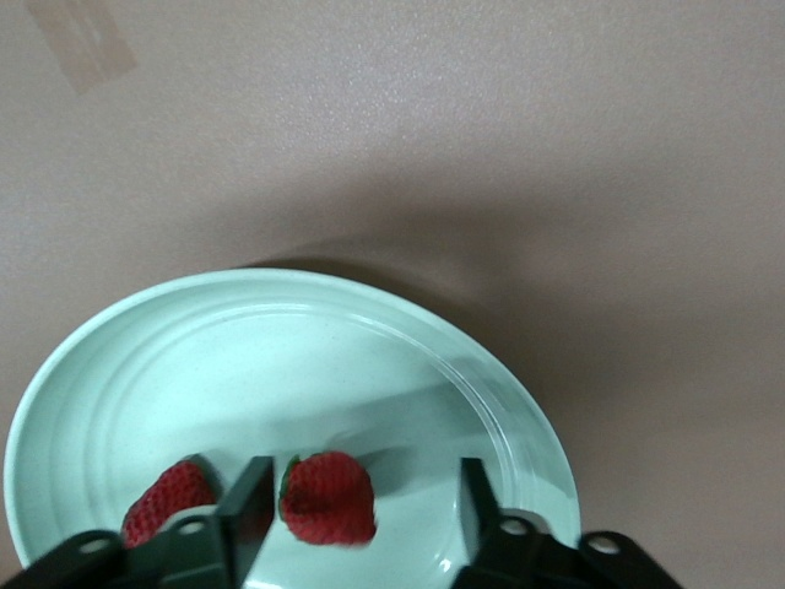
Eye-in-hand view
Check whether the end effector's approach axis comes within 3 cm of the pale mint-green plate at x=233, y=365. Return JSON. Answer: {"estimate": false}
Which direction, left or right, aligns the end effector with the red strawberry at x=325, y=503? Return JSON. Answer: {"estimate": "left"}
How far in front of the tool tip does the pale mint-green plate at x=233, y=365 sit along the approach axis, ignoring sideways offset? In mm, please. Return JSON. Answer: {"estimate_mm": 6}
